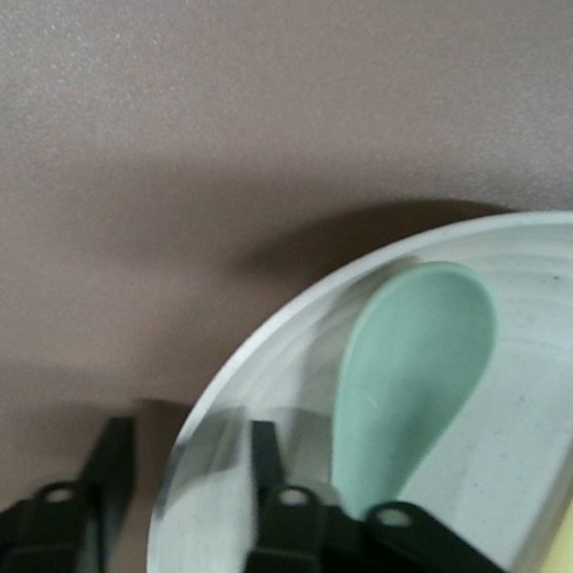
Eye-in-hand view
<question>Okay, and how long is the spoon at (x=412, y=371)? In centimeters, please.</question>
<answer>7.0cm</answer>
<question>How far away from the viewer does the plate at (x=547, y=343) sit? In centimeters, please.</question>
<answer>16.4cm</answer>
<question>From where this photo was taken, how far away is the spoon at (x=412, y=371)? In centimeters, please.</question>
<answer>15.6cm</answer>
